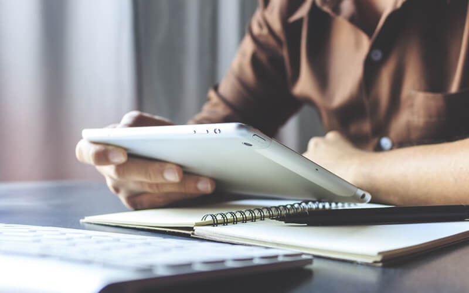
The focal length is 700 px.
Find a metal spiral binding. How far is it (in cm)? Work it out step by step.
Location: (268, 212)
Endpoints: (203, 220), (348, 204)
Apparent size = sqrt((348 - 203)**2 + (220 - 204)**2) = 146 px
Actual size ~ 11.1 cm
Depth = focal length * actual size / apparent size = 700 * 11.1 / 146 = 53.2 cm
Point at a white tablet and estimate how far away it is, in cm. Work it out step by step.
Location: (234, 160)
Endpoints: (84, 130), (370, 196)
Apparent size = sqrt((370 - 84)**2 + (196 - 130)**2) = 294 px
Actual size ~ 23.2 cm
Depth = focal length * actual size / apparent size = 700 * 23.2 / 294 = 55.2 cm
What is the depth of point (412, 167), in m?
0.665
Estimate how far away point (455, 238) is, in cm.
46.8
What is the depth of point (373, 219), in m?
0.498
